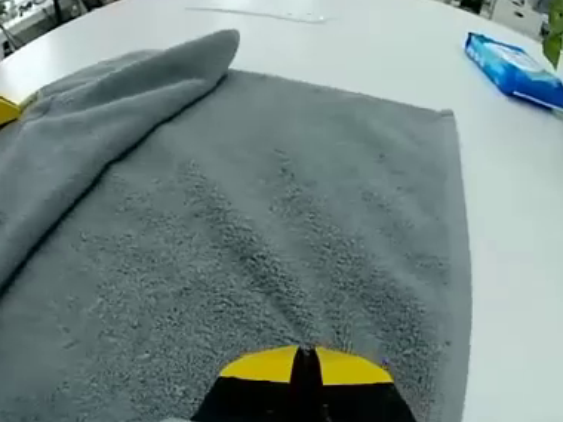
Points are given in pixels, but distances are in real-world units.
distance point 157,128 to point 381,329 = 201 mm
point 140,199 z distance from camera = 170 mm
larger camera distance point 350,15 or point 157,128 = Point 350,15
